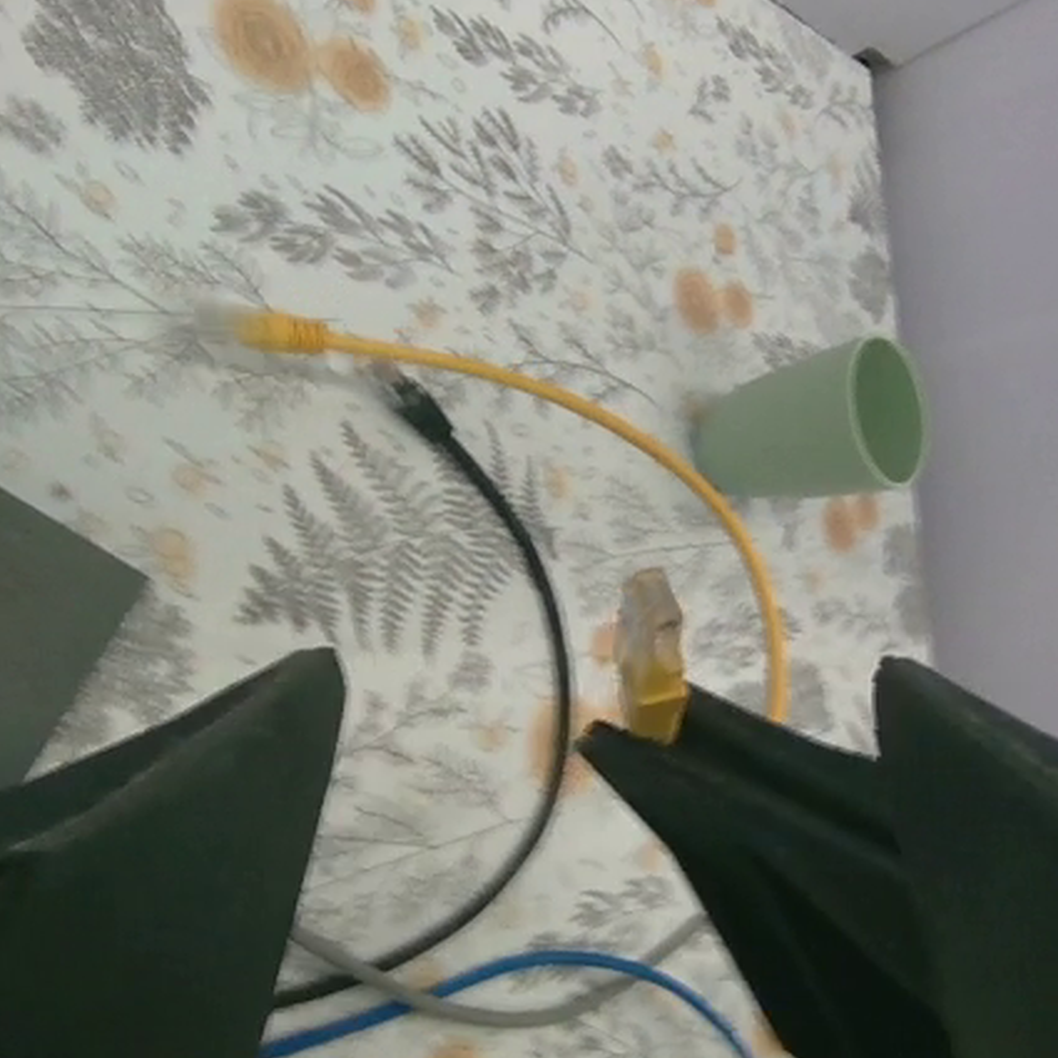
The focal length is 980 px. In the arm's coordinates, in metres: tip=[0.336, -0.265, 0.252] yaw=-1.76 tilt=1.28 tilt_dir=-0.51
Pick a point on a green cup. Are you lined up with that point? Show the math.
Green cup: at (835, 421)
Where the gripper would land if lowered straight down: (77, 748)
Error right in the image ≈ 0.277 m
Error up in the image ≈ 0.163 m
Image right, in the arm's axes = (cos(yaw), sin(yaw)) = (cos(-1.76), sin(-1.76)) = (-0.188, -0.982)
Image up, in the arm's axes = (-sin(yaw), cos(yaw)) = (0.982, -0.188)
Move = error right * image right + error up * image up = 0.277 * (-0.188, -0.982) + 0.163 * (0.982, -0.188) = (0.108, -0.303) m
Target = tip + move = (0.336, -0.265) + (0.108, -0.303) = (0.444, -0.568) m
Distance to move = sqrt(0.108^2 + (-0.303)^2) = 0.322 m
Lined up (within 0.02 m)? 0.322 >= 0.02, so no
